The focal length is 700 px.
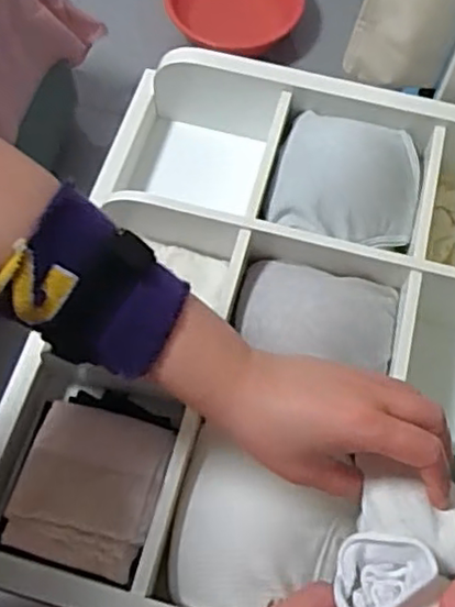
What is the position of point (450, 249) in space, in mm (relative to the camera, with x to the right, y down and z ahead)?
(200, -50, 619)

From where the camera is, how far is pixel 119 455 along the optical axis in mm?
538

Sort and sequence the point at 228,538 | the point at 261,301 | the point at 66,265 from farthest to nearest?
1. the point at 261,301
2. the point at 228,538
3. the point at 66,265

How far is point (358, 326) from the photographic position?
0.525m

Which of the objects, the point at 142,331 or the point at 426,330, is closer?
the point at 142,331

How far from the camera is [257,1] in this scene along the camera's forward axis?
5.776ft

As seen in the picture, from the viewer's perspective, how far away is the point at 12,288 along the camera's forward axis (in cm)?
36.1

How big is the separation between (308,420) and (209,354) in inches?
2.56

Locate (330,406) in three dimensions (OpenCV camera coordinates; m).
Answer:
(0.057, 0.055, 0.389)

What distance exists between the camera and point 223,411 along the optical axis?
38.6cm

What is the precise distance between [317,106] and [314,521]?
1.140 feet

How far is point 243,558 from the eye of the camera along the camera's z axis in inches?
18.53

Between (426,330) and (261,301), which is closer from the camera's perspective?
(261,301)

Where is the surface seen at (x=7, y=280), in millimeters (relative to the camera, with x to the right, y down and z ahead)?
(-112, -13, 361)

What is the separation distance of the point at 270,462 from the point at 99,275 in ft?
0.461

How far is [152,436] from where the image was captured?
54.8 centimetres

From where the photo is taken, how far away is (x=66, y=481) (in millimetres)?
526

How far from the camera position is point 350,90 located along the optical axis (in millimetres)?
597

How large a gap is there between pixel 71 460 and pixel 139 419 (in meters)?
0.059

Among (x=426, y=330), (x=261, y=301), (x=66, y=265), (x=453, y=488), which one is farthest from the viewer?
(x=426, y=330)

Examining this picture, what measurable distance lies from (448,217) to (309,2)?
1591mm

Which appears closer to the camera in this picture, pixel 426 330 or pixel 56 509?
pixel 56 509

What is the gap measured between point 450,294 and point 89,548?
0.360 metres
